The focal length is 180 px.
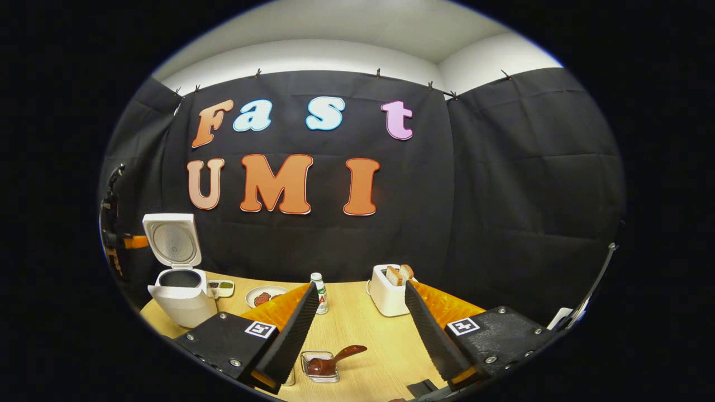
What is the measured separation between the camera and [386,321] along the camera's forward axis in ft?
1.574

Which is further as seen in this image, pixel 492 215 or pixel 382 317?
pixel 492 215

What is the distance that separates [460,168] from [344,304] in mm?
956

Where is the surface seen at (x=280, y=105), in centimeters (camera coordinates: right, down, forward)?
(-41.9, -61.2, 74.5)

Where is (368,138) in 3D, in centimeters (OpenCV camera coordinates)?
(5.3, -37.8, 83.2)

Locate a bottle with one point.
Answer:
[321, 293]

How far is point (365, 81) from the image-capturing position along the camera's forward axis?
0.806 metres

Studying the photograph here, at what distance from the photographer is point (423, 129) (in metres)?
0.876

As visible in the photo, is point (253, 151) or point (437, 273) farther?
point (437, 273)

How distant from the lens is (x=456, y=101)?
2.659 ft

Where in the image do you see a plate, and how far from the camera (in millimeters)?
(265, 296), 583 millimeters

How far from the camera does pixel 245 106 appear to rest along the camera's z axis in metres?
0.707

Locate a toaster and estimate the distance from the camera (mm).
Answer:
(387, 291), 494 mm

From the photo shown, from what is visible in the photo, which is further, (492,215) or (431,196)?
(431,196)

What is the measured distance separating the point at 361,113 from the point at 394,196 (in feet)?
1.719

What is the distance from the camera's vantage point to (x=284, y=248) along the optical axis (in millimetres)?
804

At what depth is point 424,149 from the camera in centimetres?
88.1

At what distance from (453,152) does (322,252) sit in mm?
970

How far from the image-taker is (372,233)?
33.97 inches

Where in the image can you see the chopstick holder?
[323,378]

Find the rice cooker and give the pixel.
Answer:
(182, 296)

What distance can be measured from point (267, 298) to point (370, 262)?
21.41 inches
